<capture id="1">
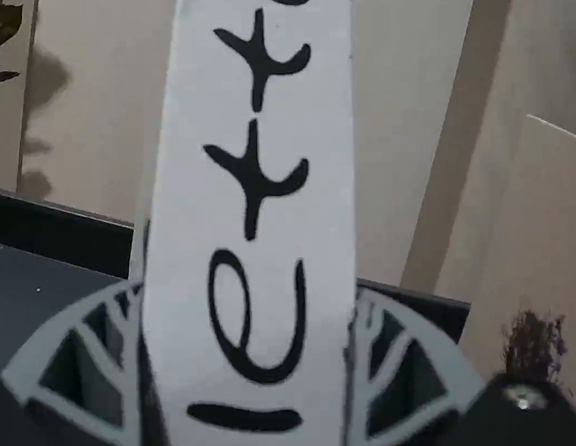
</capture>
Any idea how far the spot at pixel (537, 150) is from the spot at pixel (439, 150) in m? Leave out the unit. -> 1.46
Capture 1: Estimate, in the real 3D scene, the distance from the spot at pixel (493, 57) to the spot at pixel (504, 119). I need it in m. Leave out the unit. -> 0.19
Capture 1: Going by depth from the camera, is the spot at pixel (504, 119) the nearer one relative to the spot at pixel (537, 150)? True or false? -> False
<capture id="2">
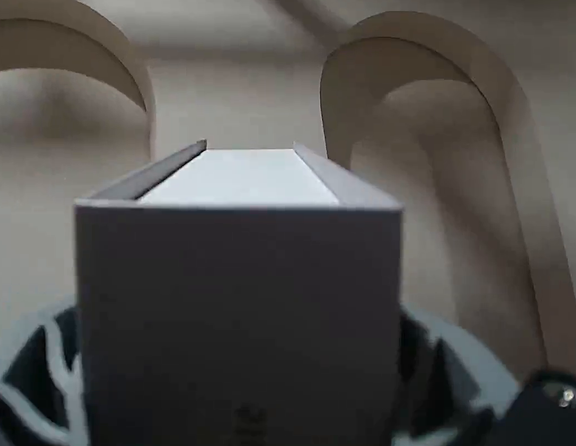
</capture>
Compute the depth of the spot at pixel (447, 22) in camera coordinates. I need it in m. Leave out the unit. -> 1.83
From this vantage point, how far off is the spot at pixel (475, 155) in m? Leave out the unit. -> 1.96
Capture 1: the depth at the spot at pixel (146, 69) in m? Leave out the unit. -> 1.62
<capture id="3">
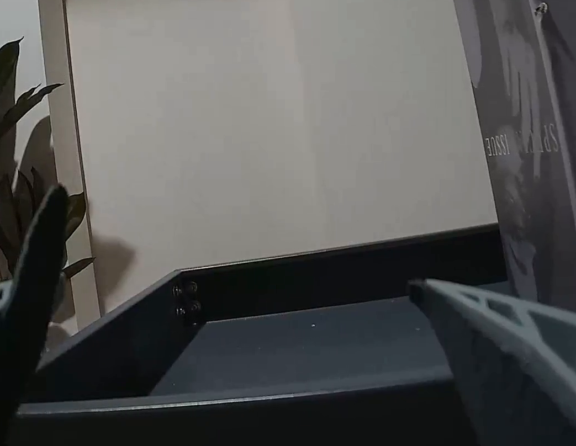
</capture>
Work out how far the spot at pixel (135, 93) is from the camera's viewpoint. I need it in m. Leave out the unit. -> 1.75
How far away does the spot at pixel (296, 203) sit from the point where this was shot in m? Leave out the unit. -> 1.74
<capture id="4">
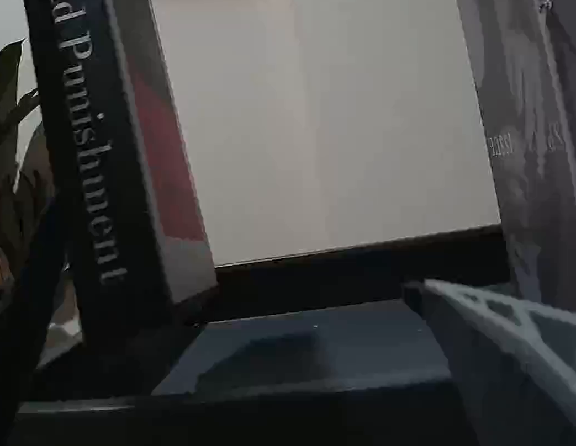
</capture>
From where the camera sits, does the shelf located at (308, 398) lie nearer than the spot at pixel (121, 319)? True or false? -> True
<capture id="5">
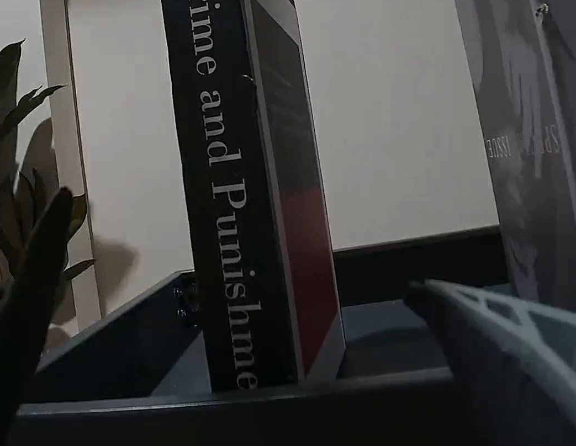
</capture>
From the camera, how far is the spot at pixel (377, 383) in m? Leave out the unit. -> 0.19
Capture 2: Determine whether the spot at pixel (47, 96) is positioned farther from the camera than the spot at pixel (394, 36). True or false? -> False
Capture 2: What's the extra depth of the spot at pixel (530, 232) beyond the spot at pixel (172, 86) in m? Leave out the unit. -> 0.43
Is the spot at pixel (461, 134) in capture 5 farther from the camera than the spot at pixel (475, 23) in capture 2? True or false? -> False
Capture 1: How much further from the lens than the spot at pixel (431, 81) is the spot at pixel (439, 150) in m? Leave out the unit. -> 0.25
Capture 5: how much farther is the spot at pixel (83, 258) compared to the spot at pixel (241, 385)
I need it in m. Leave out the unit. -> 1.48
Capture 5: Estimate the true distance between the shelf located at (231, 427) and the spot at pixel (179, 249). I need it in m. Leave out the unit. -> 1.62
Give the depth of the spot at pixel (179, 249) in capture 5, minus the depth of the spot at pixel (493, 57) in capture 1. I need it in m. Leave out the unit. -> 0.24
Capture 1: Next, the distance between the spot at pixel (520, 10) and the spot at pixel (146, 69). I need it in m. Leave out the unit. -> 1.14
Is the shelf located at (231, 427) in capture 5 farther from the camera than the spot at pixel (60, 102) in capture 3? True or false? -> False
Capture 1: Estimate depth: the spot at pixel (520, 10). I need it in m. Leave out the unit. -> 1.49
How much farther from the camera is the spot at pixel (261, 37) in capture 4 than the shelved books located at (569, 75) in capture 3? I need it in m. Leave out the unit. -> 1.51
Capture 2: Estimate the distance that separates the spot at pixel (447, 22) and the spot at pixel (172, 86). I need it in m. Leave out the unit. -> 1.01
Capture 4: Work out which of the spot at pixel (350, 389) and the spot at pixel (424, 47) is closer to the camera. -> spot at pixel (350, 389)
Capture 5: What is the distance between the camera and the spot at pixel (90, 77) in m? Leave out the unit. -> 1.76
